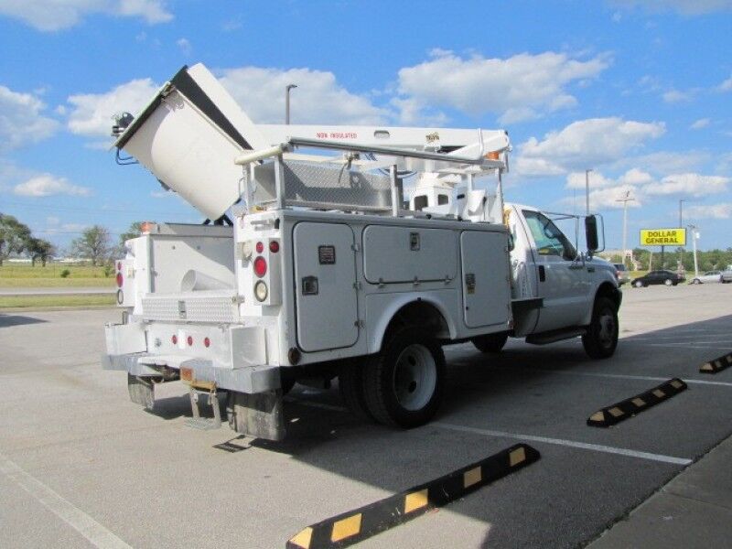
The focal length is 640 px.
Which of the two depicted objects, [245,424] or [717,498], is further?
[245,424]

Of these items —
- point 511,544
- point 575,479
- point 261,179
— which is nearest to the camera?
point 511,544

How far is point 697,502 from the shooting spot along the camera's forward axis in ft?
13.2

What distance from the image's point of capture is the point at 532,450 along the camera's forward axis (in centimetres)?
500

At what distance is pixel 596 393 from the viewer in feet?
24.1

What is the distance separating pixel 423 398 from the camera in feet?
20.3

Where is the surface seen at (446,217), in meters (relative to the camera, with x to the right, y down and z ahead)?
(0.81, -0.58, 6.45)

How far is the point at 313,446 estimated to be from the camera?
5633 millimetres

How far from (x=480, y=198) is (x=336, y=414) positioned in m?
2.88

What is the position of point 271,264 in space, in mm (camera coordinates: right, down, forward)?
(-713, -72, 4797)

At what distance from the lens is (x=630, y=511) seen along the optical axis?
12.9ft

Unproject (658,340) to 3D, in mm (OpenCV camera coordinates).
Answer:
(5644, 1281, 12305)

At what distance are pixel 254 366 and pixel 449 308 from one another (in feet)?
7.14

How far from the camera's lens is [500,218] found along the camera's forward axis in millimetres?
7281

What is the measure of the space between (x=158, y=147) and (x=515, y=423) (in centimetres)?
458

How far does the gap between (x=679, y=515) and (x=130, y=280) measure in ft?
17.7

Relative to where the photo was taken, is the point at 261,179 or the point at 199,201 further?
the point at 199,201

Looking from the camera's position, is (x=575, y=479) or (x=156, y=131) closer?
(x=575, y=479)

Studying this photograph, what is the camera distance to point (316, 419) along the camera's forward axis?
21.7ft

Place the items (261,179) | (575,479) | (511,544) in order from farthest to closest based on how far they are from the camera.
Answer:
1. (261,179)
2. (575,479)
3. (511,544)

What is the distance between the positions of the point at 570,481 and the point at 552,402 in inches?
103

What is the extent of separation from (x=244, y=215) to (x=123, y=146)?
2.49m

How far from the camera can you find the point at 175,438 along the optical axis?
238 inches
